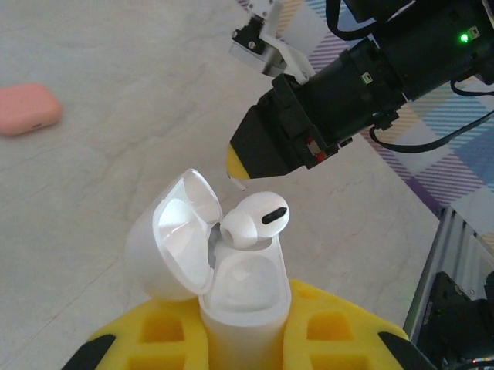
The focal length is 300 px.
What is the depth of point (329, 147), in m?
0.216
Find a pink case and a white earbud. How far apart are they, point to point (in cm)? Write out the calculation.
Pink case: pixel (29, 108), depth: about 27.0 cm
White earbud: pixel (259, 217), depth: about 9.1 cm
Offset in the image plane: about 21.2 cm
Depth offset = 27.0 - 9.1 = 17.9 cm
Distance = sqrt(offset in the image plane^2 + depth offset^2) = sqrt(21.2^2 + 17.9^2) = 27.7 cm
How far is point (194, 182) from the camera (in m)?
0.098
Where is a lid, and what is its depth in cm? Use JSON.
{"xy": [167, 252], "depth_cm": 5.9}
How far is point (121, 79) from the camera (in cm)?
37.0
